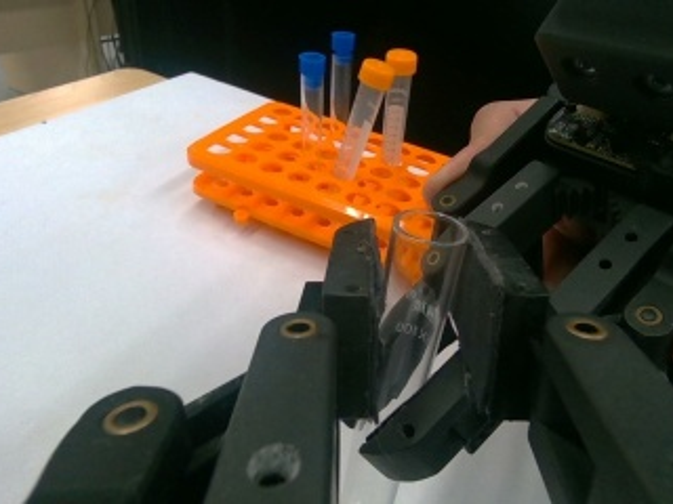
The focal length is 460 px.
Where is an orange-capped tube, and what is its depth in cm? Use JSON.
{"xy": [375, 72], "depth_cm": 27.3}
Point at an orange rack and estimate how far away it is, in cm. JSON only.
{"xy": [263, 177], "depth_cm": 31.2}
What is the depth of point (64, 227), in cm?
31.1
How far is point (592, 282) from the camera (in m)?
0.103
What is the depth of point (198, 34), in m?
1.304
